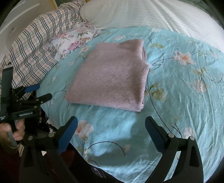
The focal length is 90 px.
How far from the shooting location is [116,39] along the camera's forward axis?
1.466 ft

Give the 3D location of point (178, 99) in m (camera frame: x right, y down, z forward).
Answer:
(0.154, 0.015, 0.150)

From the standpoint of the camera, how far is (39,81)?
0.418m

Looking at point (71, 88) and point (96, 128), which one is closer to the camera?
point (96, 128)

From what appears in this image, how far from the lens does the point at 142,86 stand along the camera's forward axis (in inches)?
6.60

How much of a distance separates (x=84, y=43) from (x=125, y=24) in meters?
0.348

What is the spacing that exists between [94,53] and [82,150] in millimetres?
323

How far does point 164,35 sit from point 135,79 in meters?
0.412

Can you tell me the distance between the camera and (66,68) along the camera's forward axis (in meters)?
0.430

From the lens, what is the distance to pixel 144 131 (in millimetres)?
147

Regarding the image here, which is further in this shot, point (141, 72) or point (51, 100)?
point (51, 100)

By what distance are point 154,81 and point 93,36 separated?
63.9 cm

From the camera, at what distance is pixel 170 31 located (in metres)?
0.331

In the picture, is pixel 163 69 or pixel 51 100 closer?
pixel 163 69

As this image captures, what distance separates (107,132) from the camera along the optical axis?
6.74 inches

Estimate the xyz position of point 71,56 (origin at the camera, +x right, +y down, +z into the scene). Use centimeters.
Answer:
(-27.1, -25.3, 51.9)

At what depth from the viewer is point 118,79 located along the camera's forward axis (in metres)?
0.209

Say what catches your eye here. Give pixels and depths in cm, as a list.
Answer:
- pink garment [112,76]: 21.9 cm
- turquoise floral bedspread [182,91]: 15.7 cm
